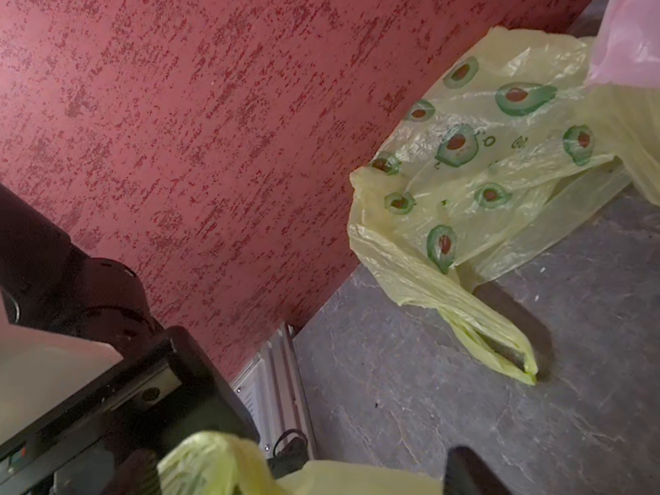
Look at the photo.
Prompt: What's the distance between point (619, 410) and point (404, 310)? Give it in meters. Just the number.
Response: 0.255

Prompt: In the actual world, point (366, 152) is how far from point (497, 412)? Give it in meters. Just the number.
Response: 0.379

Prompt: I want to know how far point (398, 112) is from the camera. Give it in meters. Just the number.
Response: 0.652

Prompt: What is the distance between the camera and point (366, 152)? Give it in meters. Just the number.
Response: 0.669

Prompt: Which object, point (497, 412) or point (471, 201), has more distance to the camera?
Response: point (471, 201)

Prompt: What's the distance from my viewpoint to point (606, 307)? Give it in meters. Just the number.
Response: 0.408

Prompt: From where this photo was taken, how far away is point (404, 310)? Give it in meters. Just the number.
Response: 0.583

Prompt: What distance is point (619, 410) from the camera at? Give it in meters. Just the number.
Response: 0.366

